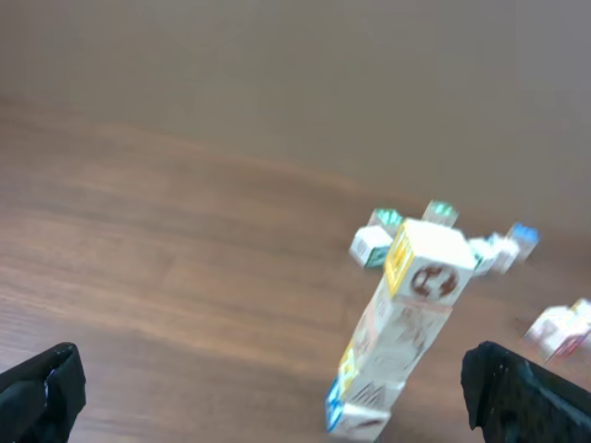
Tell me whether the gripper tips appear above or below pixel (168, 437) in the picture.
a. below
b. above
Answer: b. above
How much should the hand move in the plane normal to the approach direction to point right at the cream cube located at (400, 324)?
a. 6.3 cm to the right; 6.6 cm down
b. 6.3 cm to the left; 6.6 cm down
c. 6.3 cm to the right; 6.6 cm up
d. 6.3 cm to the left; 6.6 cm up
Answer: a. 6.3 cm to the right; 6.6 cm down
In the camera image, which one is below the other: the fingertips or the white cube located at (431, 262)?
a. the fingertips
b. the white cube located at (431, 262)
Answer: a. the fingertips
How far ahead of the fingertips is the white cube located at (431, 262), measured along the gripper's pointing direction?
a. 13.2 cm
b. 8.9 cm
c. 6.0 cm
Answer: b. 8.9 cm
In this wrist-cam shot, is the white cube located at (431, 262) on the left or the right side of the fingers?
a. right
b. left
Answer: a. right
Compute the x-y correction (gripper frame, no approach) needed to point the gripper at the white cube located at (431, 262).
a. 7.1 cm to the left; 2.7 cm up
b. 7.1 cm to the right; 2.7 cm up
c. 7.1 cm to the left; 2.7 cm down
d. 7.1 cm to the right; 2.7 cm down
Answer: d. 7.1 cm to the right; 2.7 cm down
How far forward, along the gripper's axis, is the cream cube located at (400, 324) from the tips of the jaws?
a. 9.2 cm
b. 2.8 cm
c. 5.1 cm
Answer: a. 9.2 cm
